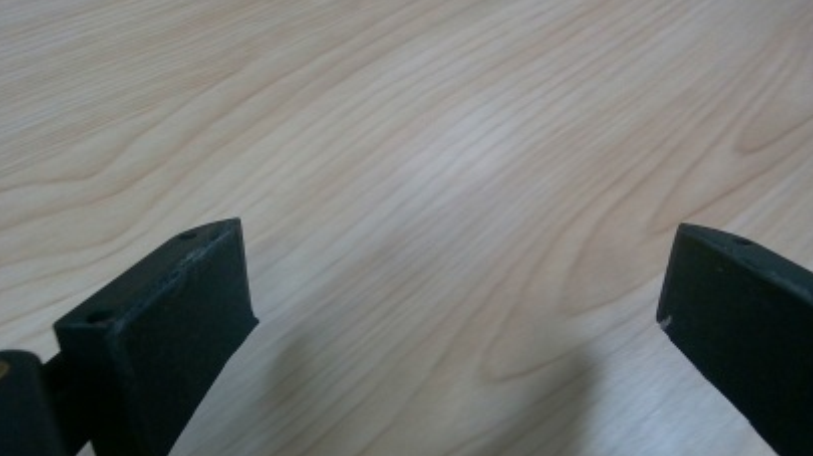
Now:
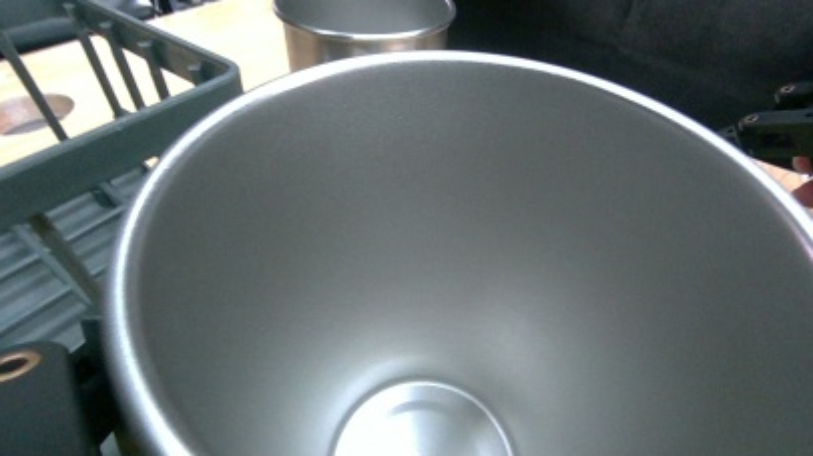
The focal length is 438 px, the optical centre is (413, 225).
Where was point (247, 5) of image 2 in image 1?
out of view
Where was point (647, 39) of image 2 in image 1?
out of view
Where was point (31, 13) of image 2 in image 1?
out of view
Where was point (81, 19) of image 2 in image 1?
out of view
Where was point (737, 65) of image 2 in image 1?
out of view
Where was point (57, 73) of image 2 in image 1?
out of view
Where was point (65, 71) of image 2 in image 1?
out of view
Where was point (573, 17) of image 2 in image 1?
out of view
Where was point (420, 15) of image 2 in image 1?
out of view
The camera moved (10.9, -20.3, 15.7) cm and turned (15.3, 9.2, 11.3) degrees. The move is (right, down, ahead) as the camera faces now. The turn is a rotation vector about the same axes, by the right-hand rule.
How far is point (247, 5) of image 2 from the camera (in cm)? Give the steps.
Match in image 1: out of view, so can't triangulate
Estimated depth ~ 41.5 cm
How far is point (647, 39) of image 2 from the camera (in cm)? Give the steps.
Match in image 1: out of view, so can't triangulate
Estimated depth ~ 96.2 cm
